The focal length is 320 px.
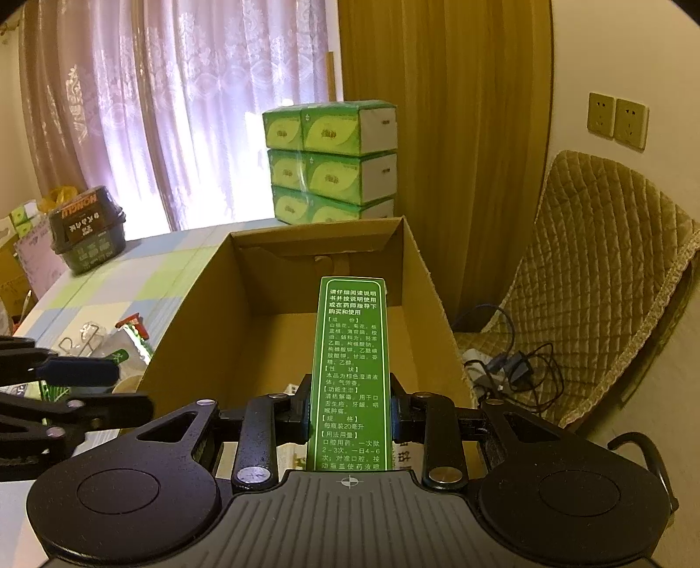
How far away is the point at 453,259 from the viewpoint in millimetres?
817

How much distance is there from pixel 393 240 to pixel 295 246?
114mm

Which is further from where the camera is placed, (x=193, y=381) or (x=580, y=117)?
(x=580, y=117)

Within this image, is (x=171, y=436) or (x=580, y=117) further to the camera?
(x=580, y=117)

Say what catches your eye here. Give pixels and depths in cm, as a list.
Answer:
- dark tub [85,230]: 55.0 cm
- cardboard container [193,323]: 27.3 cm
- green medicine box [351,372]: 11.1 cm

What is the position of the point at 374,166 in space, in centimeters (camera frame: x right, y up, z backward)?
(4.1, 21.5, -48.5)

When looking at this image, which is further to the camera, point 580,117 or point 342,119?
point 580,117

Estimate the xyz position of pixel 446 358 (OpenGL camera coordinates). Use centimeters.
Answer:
(6.5, -3.8, -21.0)

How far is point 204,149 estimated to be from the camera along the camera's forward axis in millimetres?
1333

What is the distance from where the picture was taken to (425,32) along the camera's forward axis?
18.84 inches

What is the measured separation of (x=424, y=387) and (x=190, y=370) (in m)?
0.214

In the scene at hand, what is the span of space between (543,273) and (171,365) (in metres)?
0.718

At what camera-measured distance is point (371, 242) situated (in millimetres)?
372

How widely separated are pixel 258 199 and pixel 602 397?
5.147ft

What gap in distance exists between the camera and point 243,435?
0.234ft

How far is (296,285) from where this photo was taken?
40.8 cm

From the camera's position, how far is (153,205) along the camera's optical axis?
1397 mm

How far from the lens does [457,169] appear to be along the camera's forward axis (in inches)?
26.45
